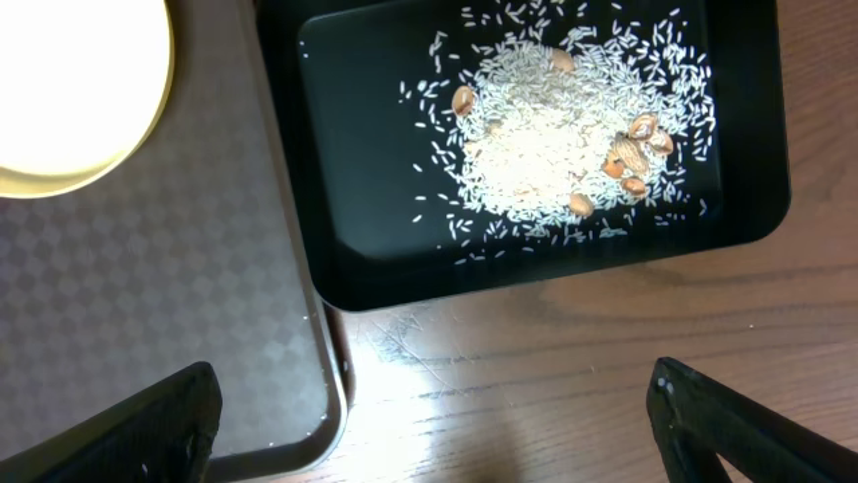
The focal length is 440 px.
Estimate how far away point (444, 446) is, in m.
0.302
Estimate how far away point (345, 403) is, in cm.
29.2
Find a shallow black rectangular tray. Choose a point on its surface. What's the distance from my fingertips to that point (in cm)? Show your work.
Where the fingertips would meet: pixel (424, 399), depth ≈ 9.5 cm
Shallow black rectangular tray: pixel (350, 228), depth ≈ 28.0 cm
Ahead = object depth - fingertip depth = 28.0 - 9.5 = 18.5 cm
Right of the fingertips ≈ -4.8 cm
Down from the fingertips ≈ -4.2 cm
Straight-line distance = √(ahead² + right² + down²) = √(18.5² + (-4.8)² + (-4.2)²) = 19.6 cm
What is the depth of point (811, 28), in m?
0.266
